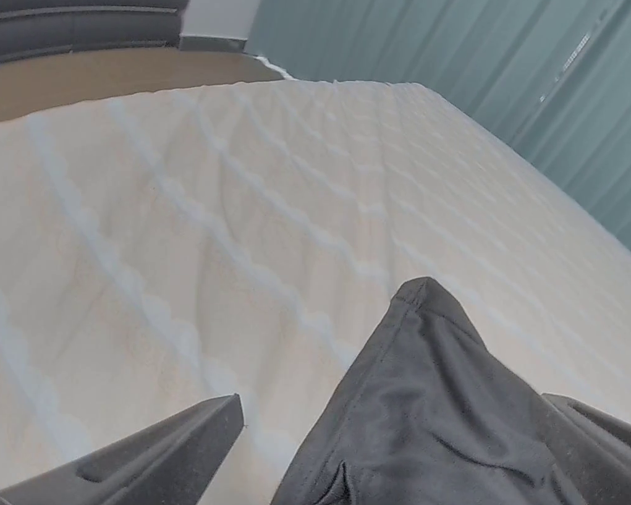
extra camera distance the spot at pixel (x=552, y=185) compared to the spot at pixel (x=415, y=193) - 46.1 cm.
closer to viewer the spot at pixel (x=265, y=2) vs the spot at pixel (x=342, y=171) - The spot at pixel (x=342, y=171).
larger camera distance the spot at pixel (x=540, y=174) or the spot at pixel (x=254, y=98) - The spot at pixel (x=540, y=174).
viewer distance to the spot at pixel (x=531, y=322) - 30.5 cm.
